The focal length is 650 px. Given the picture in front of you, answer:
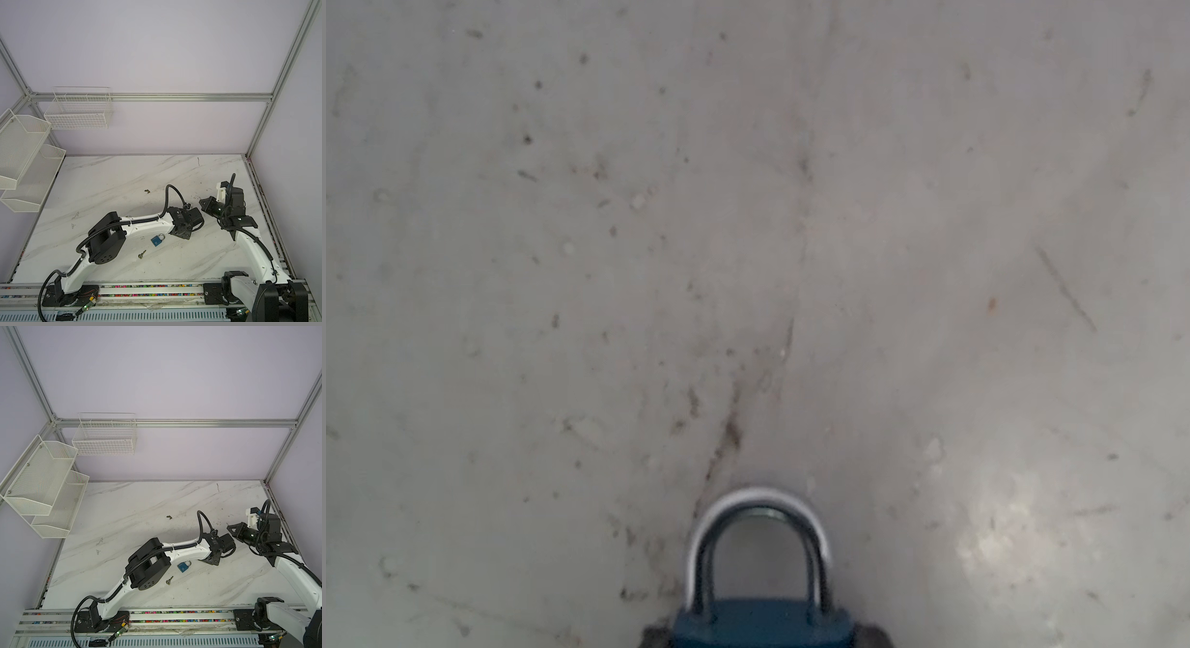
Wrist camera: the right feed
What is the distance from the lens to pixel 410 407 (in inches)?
3.79

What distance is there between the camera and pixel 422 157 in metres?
0.091

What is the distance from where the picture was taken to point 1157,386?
0.091 m

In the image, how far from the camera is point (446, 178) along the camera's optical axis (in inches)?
3.60

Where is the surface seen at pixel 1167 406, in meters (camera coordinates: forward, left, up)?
(0.091, -0.058, -0.011)

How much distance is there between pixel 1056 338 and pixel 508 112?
82 mm

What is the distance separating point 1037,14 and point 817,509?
0.071 metres

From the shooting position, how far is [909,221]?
0.294ft

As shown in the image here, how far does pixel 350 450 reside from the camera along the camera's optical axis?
0.320 feet

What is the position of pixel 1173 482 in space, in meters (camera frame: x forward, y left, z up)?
(0.093, -0.059, -0.021)

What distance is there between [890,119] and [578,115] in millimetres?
43

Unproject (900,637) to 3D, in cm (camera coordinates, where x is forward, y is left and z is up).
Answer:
(9.8, -2.1, -4.3)

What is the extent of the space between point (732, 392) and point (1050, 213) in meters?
0.050

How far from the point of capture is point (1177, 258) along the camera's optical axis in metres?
0.088

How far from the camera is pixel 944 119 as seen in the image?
8.7 cm

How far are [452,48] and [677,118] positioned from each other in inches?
1.27

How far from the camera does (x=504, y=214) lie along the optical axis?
92 millimetres
